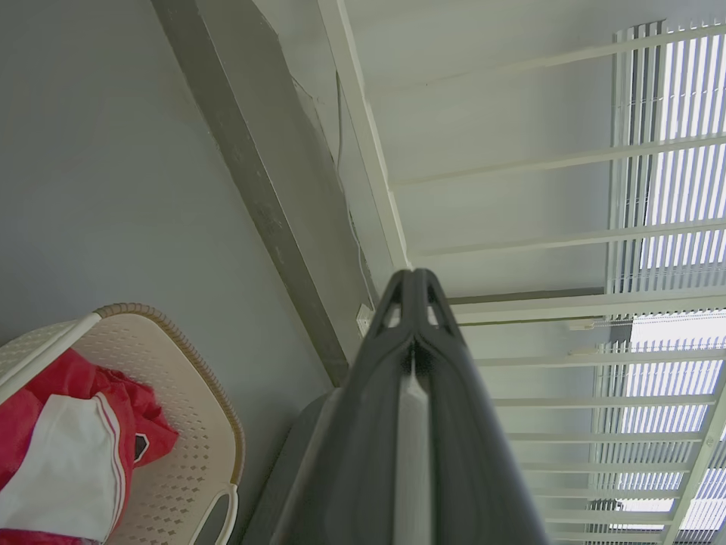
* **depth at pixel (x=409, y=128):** 950 mm
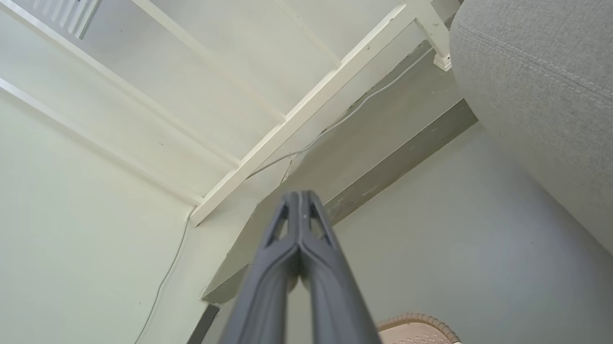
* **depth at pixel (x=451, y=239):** 560 mm
